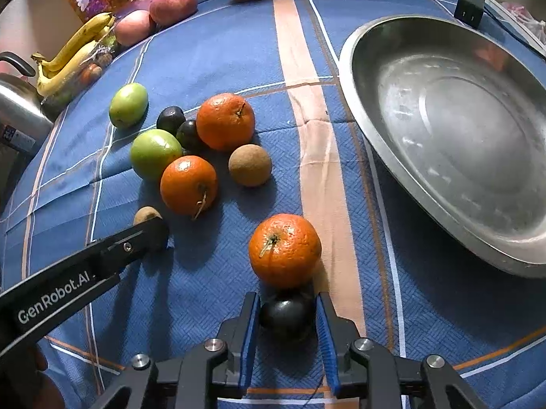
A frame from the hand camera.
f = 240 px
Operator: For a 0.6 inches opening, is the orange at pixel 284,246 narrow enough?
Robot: no
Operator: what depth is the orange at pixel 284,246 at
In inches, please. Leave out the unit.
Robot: 4.3
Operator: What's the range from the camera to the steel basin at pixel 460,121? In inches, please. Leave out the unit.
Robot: 5.2
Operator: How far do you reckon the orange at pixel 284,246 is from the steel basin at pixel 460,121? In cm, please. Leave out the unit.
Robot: 16.3
